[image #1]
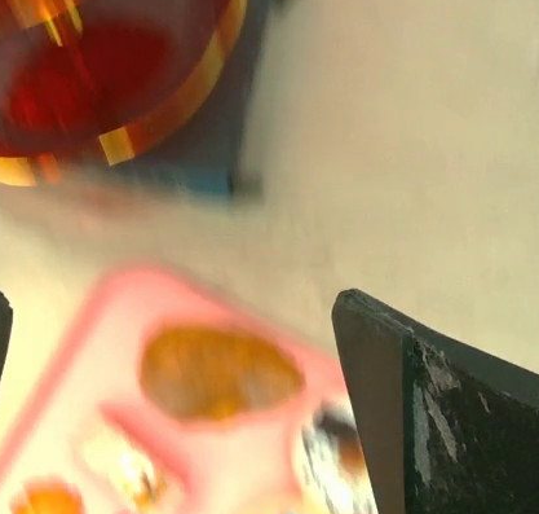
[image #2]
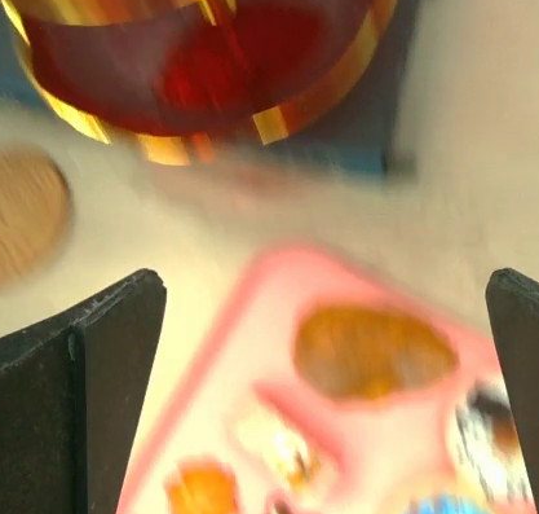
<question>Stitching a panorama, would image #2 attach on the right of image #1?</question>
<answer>no</answer>
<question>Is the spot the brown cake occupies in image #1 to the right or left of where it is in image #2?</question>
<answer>left</answer>
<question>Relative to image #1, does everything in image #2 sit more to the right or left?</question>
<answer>right</answer>
